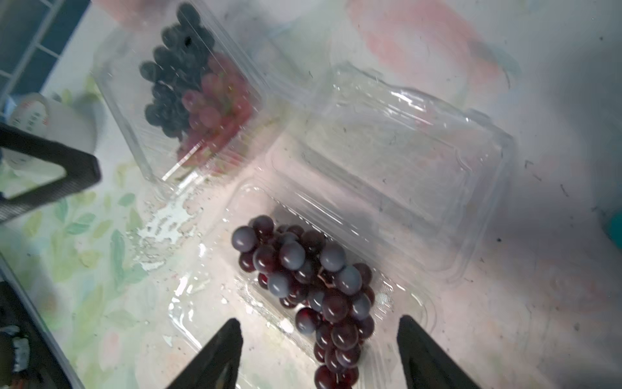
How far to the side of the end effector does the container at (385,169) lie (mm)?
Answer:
68 millimeters right, more or less.
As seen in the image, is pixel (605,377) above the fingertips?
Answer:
No.
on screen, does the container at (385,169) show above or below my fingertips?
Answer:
In the image, the container at (385,169) is above the fingertips.
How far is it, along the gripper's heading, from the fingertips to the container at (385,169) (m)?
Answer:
Around 0.135 meters to go.
